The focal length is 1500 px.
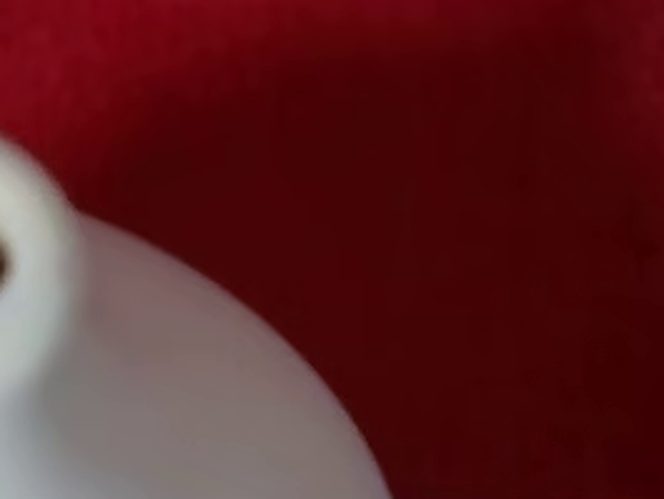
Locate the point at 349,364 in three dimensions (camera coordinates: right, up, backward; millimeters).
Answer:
(2, -14, -180)

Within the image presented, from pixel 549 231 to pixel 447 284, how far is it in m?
0.013

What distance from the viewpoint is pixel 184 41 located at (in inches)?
6.45

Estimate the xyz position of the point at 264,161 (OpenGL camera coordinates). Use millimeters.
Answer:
(-8, 10, -170)

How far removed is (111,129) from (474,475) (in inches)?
2.46

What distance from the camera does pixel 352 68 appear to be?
16.8 centimetres

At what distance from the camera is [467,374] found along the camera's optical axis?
18.2cm

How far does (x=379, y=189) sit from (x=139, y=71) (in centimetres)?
3.1

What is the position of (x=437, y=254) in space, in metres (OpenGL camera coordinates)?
(0.012, -0.001, -0.177)

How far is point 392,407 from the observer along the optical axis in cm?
18.2

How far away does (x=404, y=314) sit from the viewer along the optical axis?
0.178 meters

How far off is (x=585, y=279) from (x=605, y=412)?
0.018 m

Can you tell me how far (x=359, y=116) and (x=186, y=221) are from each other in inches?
0.90

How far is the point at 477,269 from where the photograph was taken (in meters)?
0.178

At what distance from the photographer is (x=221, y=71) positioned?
0.166 meters

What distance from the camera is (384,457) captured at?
0.185m

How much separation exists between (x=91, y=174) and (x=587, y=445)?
7.0 centimetres

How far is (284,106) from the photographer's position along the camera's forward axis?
168 millimetres
